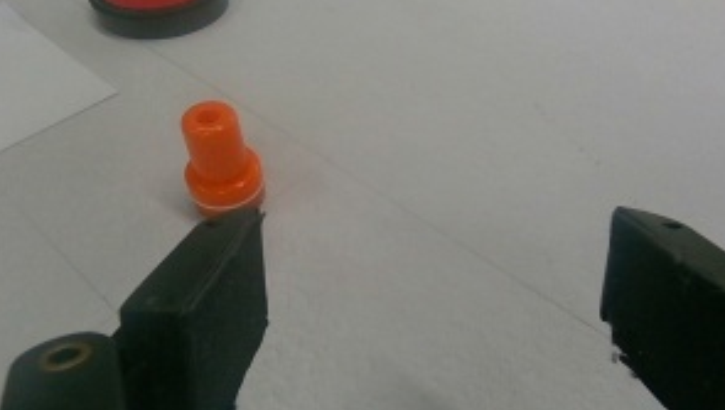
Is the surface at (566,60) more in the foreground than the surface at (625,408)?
no

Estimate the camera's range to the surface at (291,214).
193 mm

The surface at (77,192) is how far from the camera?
202 mm

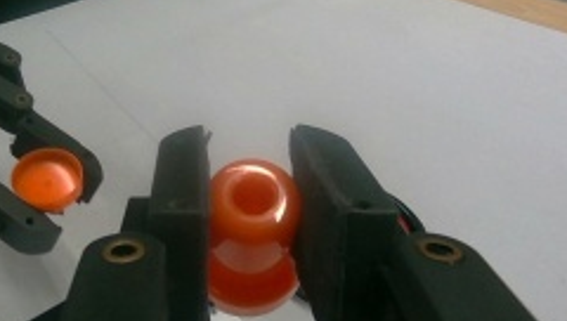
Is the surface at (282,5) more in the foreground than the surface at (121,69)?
no

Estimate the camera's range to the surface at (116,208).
269 mm

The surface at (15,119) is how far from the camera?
196 mm

